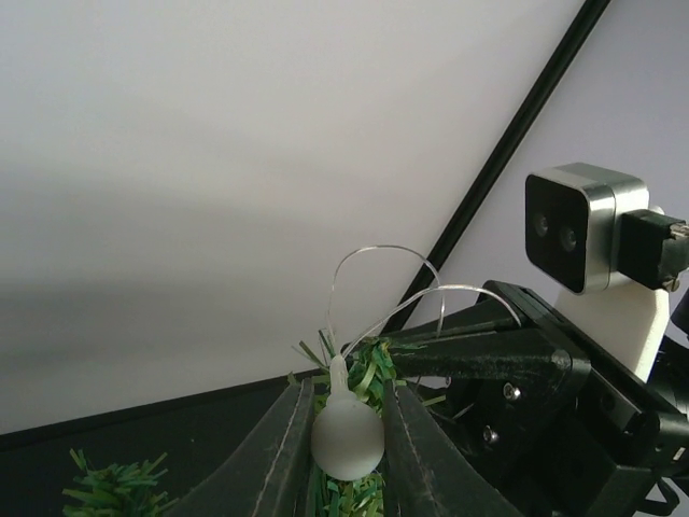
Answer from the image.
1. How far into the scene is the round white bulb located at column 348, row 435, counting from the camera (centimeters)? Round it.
Close to 9 cm.
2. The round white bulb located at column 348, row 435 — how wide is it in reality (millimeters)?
The round white bulb located at column 348, row 435: about 15 mm.
